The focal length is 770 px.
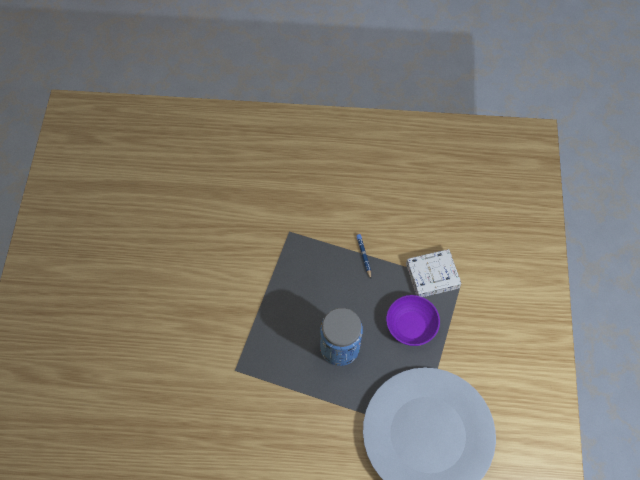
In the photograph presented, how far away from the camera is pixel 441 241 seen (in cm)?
164.6

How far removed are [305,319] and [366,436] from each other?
267 mm

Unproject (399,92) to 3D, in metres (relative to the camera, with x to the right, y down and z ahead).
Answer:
(0.262, -0.487, 2.544)

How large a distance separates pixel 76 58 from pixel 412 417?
5.834 ft

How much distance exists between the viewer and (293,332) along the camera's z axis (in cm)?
155.6

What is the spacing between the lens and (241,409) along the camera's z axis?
149.0 centimetres

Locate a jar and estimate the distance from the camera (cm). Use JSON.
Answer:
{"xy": [340, 336], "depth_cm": 141.5}

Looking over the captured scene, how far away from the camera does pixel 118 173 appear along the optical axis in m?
1.72

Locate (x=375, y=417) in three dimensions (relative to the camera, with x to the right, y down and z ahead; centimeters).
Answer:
(10.6, 33.8, 146.7)

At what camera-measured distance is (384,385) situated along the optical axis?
1486 mm

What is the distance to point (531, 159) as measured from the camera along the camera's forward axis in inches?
68.30

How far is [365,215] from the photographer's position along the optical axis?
1673 mm

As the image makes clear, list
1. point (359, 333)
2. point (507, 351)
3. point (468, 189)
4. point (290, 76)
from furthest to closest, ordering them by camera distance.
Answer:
1. point (290, 76)
2. point (468, 189)
3. point (507, 351)
4. point (359, 333)

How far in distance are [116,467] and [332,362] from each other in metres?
0.45

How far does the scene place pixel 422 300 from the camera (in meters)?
1.56

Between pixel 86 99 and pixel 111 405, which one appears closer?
pixel 111 405

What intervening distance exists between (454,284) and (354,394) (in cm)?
30.4

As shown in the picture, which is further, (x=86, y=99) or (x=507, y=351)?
(x=86, y=99)

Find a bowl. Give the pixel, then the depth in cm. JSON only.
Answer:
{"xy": [413, 320], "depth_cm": 156.4}
